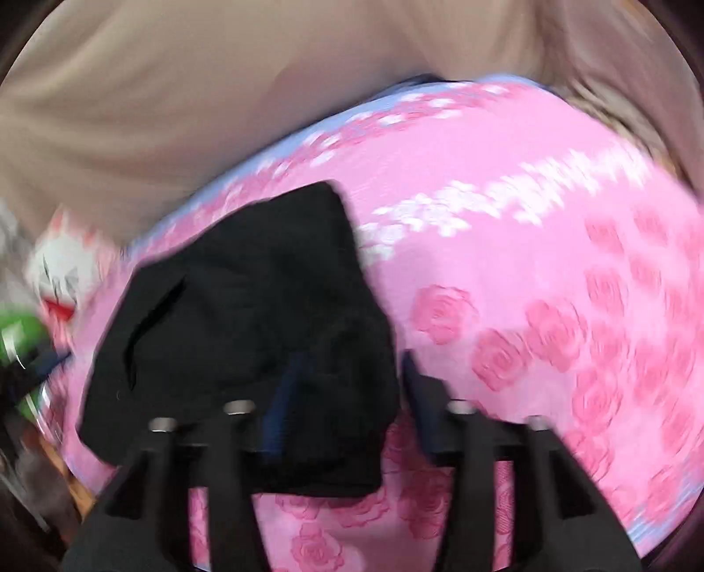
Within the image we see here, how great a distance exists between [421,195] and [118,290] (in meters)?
0.675

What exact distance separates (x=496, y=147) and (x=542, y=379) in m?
0.251

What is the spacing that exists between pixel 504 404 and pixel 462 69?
1.655ft

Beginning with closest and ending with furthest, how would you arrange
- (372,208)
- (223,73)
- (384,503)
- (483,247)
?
1. (384,503)
2. (483,247)
3. (372,208)
4. (223,73)

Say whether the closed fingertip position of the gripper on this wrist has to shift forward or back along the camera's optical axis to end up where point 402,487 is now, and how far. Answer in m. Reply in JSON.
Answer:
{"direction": "back", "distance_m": 0.023}

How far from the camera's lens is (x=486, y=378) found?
125 millimetres

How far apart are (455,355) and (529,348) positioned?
4.5 centimetres

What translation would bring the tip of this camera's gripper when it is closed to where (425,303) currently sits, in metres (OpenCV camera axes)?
(0.045, -0.027, 0.029)

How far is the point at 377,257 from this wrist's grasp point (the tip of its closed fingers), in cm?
9.2

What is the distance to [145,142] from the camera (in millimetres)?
356

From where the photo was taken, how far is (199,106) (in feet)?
1.085

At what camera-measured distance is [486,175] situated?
0.216m

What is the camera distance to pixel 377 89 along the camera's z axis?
1.276 feet

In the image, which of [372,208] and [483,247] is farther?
[372,208]

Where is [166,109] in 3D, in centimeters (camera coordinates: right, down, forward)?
(-32.1, -31.3, 31.2)

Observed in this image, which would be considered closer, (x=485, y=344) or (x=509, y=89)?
(x=485, y=344)

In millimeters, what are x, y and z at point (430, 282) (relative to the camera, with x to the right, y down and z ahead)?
(52, -3, 165)

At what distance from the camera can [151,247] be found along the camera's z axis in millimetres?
509

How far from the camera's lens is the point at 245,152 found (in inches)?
18.36

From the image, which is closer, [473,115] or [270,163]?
[473,115]

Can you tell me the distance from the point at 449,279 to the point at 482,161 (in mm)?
161

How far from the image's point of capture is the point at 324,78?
13.79 inches

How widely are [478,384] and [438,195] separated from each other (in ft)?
0.530

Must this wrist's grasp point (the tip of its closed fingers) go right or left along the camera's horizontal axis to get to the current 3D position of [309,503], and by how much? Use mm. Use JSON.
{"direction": "left", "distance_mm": 23}

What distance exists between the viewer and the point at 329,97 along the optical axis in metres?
0.390

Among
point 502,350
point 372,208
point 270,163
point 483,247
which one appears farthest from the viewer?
point 270,163

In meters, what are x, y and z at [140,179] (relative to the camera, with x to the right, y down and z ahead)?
(-0.484, -0.251, 0.449)
